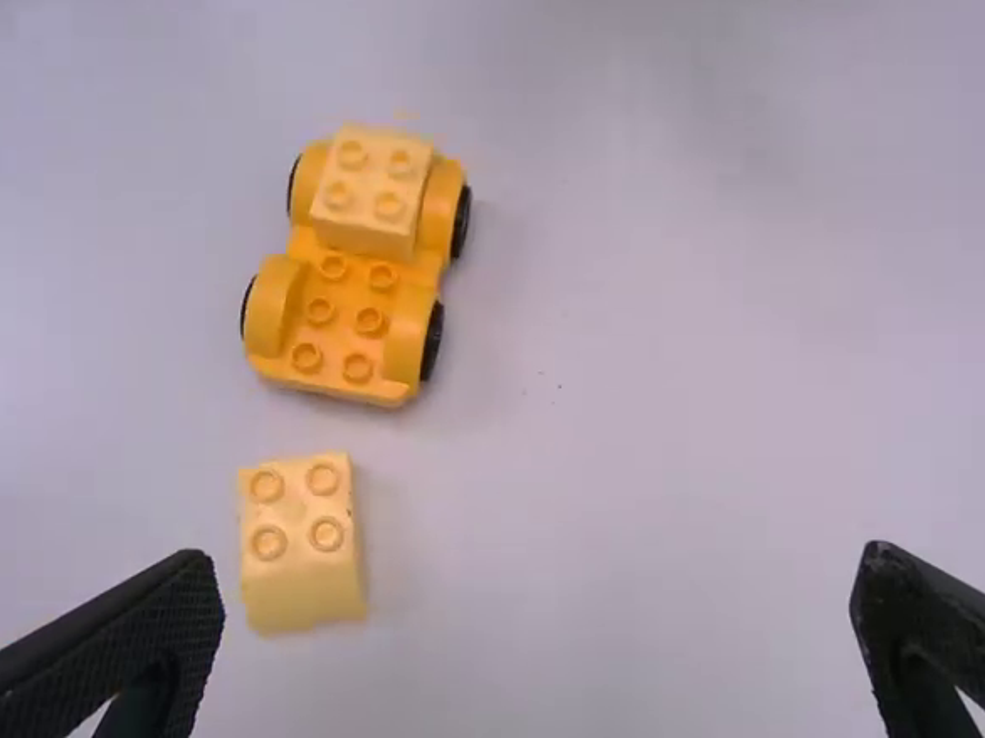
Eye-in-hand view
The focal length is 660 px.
Moving straight along its axis, the tool tip reaches the level of the pale yellow square-topped plastic block at <301, 574> after 6.6 cm.
To be in line with the pale yellow square-topped plastic block at <301, 574>, the fingertips should slide 6.5 cm left.
